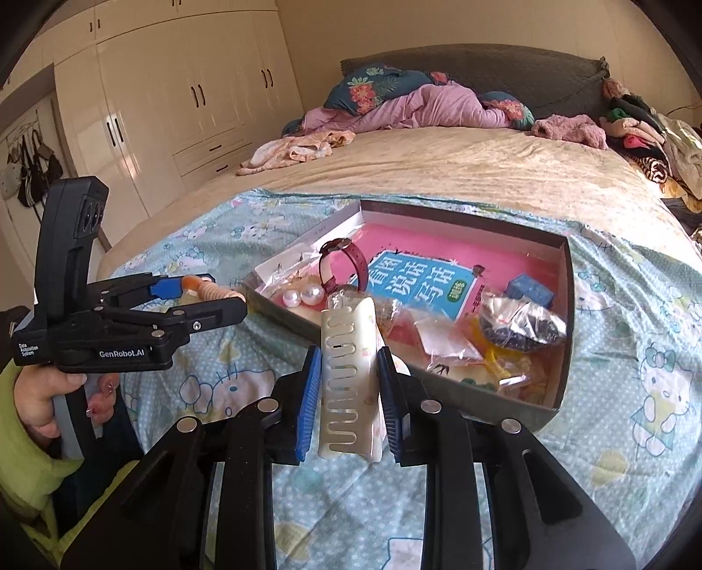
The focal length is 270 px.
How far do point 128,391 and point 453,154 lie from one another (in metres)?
0.882

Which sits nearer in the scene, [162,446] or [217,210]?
[162,446]

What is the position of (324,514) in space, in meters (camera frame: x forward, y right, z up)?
(0.128, -0.016, -0.146)

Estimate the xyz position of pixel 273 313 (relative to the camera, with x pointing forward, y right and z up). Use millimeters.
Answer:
(255, -74, -25)

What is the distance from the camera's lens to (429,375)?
157mm

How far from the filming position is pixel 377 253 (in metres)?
0.337

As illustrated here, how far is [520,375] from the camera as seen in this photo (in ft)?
0.501

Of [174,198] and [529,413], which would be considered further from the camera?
[174,198]

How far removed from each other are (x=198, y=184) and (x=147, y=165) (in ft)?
1.687

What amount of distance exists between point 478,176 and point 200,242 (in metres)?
0.614

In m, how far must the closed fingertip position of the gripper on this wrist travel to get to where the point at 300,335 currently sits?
0.124

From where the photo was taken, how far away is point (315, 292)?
0.268 meters

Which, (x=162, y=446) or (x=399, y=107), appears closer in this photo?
(x=162, y=446)

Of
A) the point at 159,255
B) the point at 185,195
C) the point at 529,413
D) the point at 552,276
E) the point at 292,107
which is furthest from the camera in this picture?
the point at 292,107

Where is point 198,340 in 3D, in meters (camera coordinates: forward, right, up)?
(0.271, -0.173, -0.061)

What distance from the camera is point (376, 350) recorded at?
113 mm

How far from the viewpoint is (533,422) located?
0.124 m

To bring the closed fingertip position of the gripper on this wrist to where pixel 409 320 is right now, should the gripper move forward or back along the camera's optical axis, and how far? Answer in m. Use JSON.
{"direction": "forward", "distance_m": 0.081}

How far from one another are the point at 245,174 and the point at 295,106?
204.6 cm

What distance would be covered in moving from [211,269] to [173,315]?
314mm

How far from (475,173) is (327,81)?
2480 mm

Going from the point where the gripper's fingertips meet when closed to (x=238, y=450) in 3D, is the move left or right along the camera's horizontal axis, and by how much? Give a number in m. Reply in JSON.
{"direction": "left", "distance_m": 0.030}

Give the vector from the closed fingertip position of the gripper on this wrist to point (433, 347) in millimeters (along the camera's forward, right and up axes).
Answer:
(34, 53, -2)

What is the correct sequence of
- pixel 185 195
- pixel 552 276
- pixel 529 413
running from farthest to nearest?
pixel 185 195
pixel 552 276
pixel 529 413

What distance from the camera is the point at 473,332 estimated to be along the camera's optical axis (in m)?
0.200

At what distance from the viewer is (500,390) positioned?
0.530ft

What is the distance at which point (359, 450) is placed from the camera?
0.100 m
